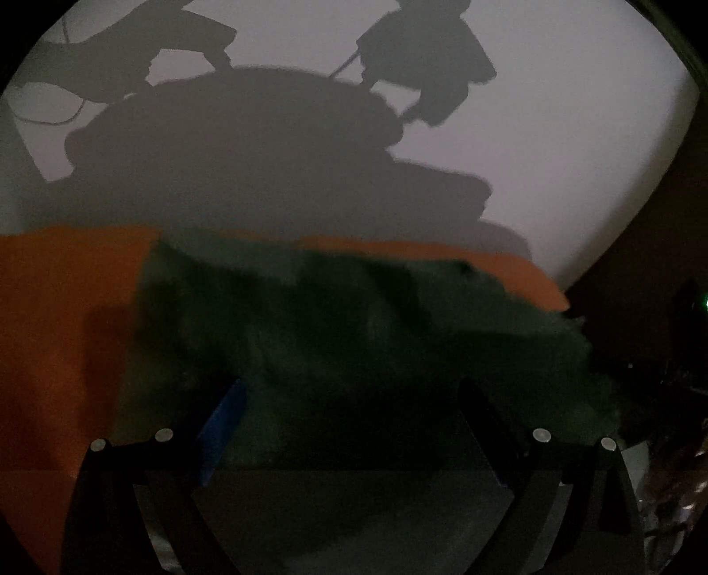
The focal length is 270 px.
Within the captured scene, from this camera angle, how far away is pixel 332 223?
49.6 cm

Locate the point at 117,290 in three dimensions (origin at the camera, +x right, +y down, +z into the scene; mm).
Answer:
(-304, -8, 257)

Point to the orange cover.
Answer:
[58, 310]

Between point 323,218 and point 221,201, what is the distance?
19.0 cm

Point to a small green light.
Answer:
[706,303]

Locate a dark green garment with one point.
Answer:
(354, 319)

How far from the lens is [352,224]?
50.6 cm

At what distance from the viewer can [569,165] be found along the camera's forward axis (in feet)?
1.42

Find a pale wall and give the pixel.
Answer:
[575,133]

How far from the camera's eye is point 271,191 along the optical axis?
0.42m

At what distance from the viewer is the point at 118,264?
0.28m

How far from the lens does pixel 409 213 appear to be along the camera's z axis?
1.680 feet

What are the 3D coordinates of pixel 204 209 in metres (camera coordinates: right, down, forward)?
(-0.261, -0.155, 0.415)

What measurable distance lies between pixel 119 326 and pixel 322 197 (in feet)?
1.24

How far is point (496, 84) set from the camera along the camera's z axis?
1.008 ft

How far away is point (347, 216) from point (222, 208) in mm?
228

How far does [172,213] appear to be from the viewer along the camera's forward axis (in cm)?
40.0
